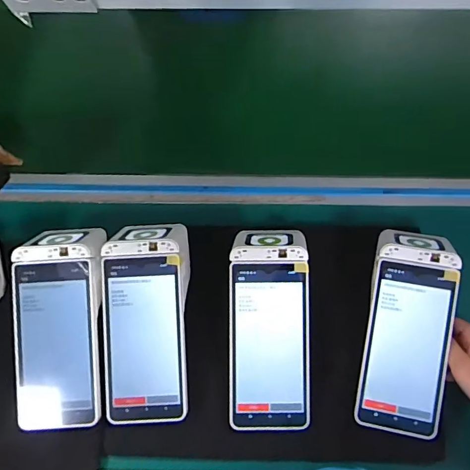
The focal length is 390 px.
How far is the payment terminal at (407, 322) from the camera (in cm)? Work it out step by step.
Opposite edges: (423, 234), (393, 433)
Physical size ≈ 20.9 cm
Apparent size = √((423 - 393)² + (433 - 234)²) = 201 px
Distance from the camera = focal length · physical size / apparent size = 390 · 20.9 / 201 = 40.6 cm
